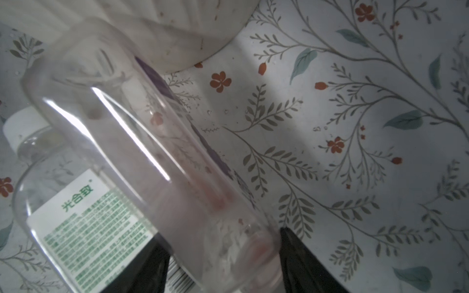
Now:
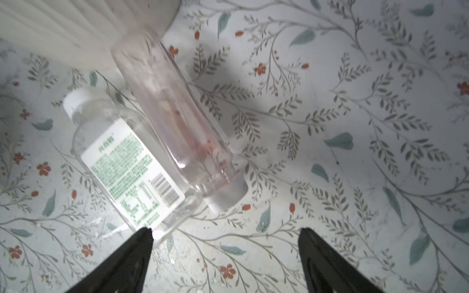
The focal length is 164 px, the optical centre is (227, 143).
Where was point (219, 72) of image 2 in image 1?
[280, 130]
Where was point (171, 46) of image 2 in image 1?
[222, 71]
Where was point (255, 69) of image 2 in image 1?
[329, 143]
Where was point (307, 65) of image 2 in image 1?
[399, 160]
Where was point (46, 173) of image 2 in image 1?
[6, 194]
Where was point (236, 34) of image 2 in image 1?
[316, 86]
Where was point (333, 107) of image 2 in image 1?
[418, 229]
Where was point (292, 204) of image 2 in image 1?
out of view
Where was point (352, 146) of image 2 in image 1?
[428, 288]
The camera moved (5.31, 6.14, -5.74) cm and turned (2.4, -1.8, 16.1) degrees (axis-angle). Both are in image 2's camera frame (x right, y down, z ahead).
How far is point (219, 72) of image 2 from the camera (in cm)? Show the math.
Match in image 1: (280, 130)
Lens distortion: small
Without the rotation = (280, 130) rotated by (-2.4, 1.8, -16.1) degrees = (281, 122)
Parallax in x = 281 - 219 = 62 px
Pixels from centre = 281 - 227 = 54 px
Depth = (focal length * move right - pixels from centre * move ahead) / parallax = (164 * 5.31 - 54 * (-5.74)) / 62 = (870.84 - (-309.96)) / 62 = 1180.8 / 62 = 19.0 cm
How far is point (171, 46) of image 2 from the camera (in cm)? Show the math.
Match in image 1: (222, 71)
Lens distortion: small, but non-square pixels can throw off triangulation
Depth ≈ 19.7 cm
